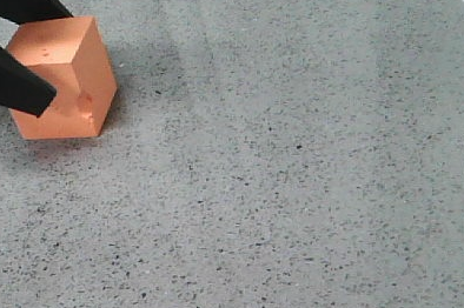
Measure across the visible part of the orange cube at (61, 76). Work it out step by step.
Actual size ≈ 8.2 cm
Endpoints: (59, 19), (65, 136)
Apparent size = √((65 − 59)² + (136 − 19)²) = 117 px
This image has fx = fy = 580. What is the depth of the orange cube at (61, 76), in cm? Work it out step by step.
Distance = focal length × actual size ÷ apparent size = 580 × 8.2 ÷ 117 = 40.6 cm
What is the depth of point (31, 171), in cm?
40.5
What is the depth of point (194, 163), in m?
0.372
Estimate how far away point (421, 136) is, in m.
0.344
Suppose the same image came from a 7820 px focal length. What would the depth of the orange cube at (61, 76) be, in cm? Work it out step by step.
Distance = focal length × actual size ÷ apparent size = 7820 × 8.2 ÷ 117 = 548.1 cm
